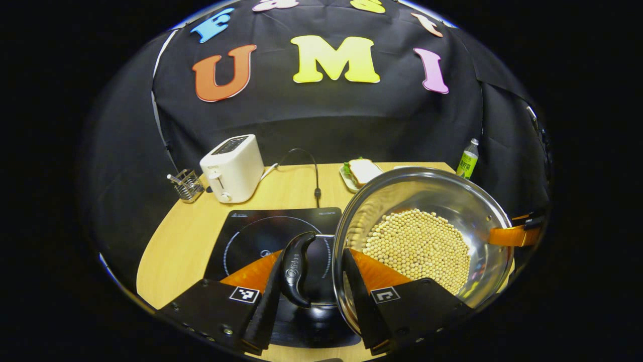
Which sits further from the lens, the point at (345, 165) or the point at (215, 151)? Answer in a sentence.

Comparing the point at (345, 165) and the point at (215, 151), the more distant object is the point at (345, 165).

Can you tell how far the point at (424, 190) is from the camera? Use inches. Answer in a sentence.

The estimated depth of the point at (424, 190) from the camera is 7.3 inches.

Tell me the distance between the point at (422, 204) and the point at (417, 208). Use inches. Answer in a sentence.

A string stretched from the point at (422, 204) to the point at (417, 208) would measure 0.4 inches.

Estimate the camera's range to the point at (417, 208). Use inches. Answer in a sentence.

From the viewpoint of this photo, the point at (417, 208) is 7.7 inches away.

